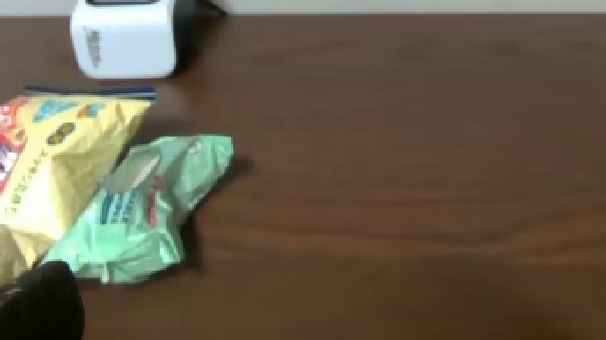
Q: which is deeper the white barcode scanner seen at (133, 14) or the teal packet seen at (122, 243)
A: That would be the white barcode scanner.
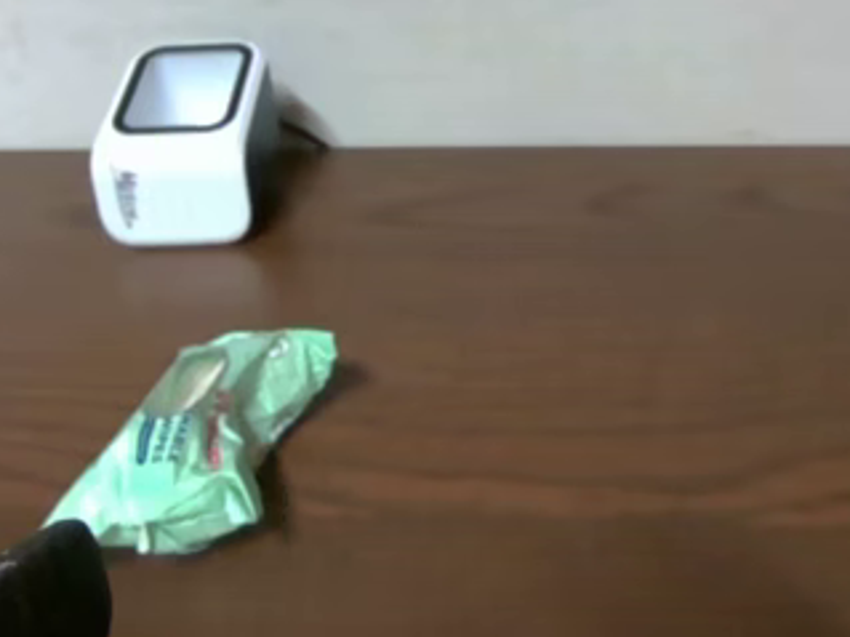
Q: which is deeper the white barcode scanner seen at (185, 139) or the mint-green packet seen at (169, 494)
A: That would be the white barcode scanner.
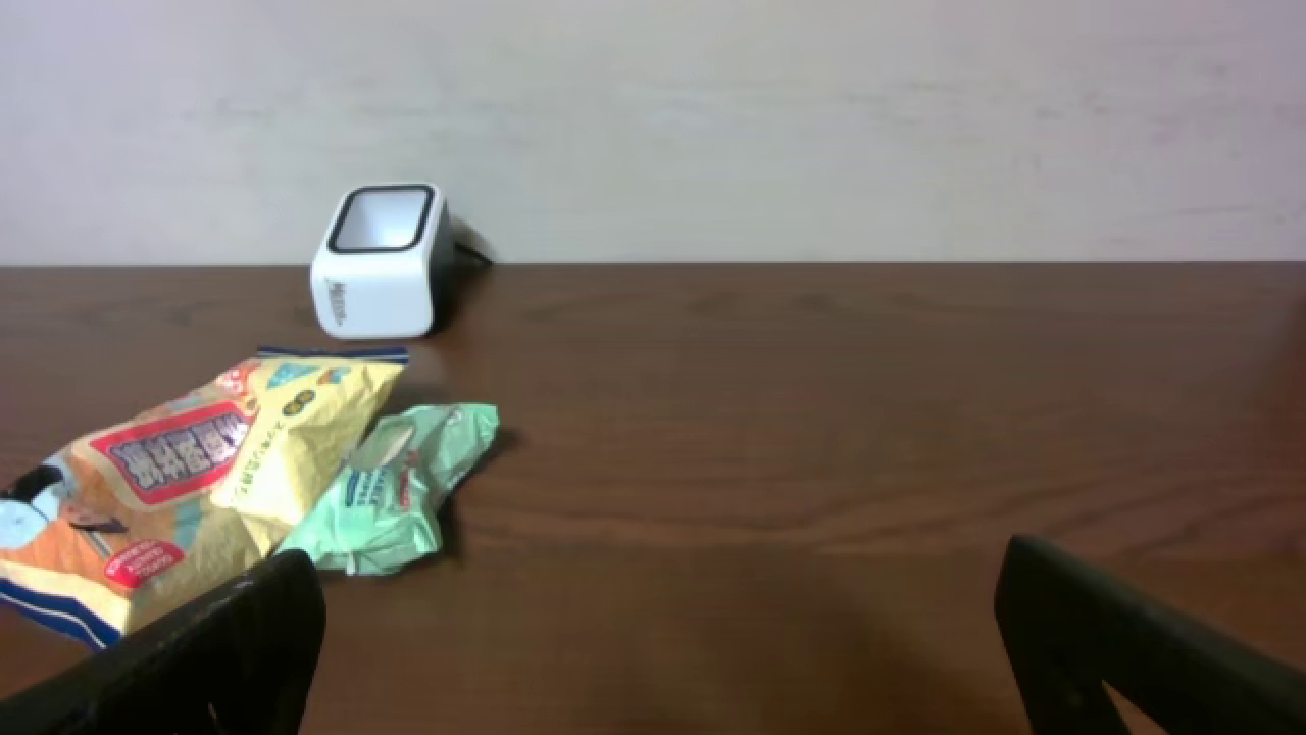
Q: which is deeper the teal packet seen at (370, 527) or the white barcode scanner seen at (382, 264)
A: That would be the white barcode scanner.
